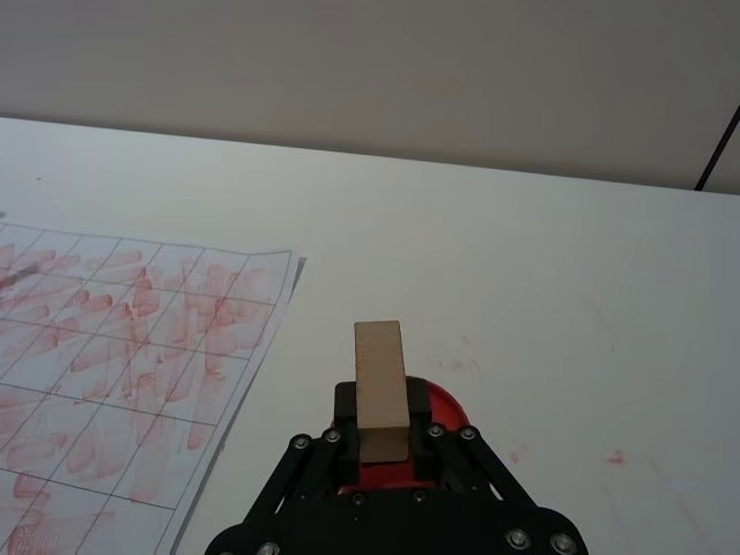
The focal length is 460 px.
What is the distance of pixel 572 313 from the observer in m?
0.259

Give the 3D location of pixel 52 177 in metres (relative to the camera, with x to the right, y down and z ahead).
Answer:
(-0.256, -0.080, 0.360)

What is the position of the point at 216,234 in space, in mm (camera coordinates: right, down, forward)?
(-107, -30, 311)

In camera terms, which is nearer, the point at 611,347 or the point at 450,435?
the point at 450,435

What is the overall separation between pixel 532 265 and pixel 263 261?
0.561 feet

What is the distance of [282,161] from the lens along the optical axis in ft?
1.196

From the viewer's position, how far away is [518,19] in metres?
0.286

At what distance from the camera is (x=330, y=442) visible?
14.3 cm

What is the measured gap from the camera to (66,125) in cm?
41.4

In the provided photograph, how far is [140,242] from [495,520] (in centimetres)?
28.8

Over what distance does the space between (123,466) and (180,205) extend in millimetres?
189

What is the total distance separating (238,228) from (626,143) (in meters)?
0.281

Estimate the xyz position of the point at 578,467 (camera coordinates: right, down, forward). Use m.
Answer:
(0.094, 0.087, 0.205)

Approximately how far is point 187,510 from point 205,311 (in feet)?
0.360

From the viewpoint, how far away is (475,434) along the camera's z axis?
14.3 cm

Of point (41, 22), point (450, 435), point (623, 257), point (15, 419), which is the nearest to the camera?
point (450, 435)

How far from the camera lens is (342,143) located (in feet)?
1.232

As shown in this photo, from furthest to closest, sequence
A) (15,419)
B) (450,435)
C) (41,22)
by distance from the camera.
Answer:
(41,22) > (15,419) > (450,435)

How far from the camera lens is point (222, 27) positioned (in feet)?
1.076

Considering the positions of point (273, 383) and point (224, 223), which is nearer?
point (273, 383)

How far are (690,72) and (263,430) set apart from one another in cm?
33.1

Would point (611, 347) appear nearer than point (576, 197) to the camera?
Yes

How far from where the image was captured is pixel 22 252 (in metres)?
0.303
